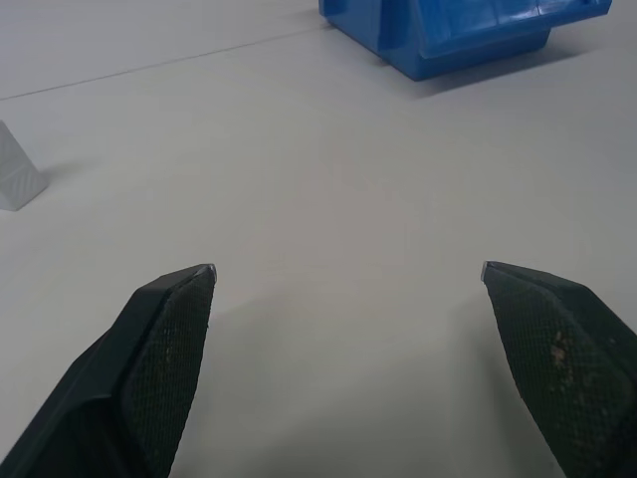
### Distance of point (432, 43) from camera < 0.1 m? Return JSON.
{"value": false}

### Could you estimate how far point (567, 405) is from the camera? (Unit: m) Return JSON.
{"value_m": 0.067}

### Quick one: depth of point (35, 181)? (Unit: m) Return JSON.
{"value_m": 0.188}

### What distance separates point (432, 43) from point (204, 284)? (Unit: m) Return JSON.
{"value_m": 0.189}

